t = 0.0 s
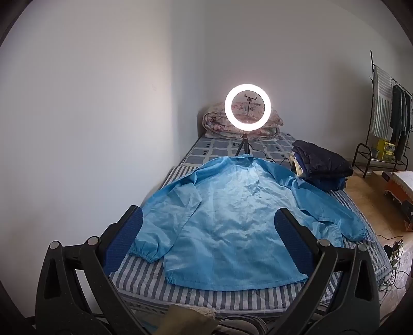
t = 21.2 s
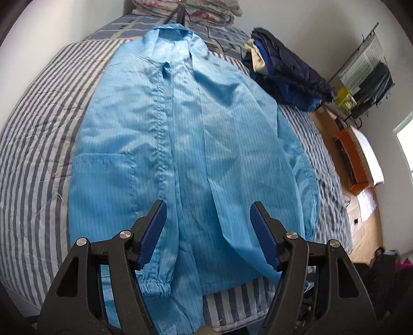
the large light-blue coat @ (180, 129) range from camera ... 10.2 inches
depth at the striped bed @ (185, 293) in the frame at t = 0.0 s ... 12.0 inches
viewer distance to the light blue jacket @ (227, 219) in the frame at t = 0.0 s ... 21.7 inches
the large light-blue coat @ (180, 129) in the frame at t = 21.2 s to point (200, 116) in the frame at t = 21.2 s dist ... 2.1 inches
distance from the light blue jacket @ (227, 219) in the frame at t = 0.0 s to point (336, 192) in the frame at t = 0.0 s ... 25.2 inches
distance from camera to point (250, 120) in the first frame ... 36.3 inches
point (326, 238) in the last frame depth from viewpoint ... 11.1 inches
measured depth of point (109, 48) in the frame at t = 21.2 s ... 13.3 inches
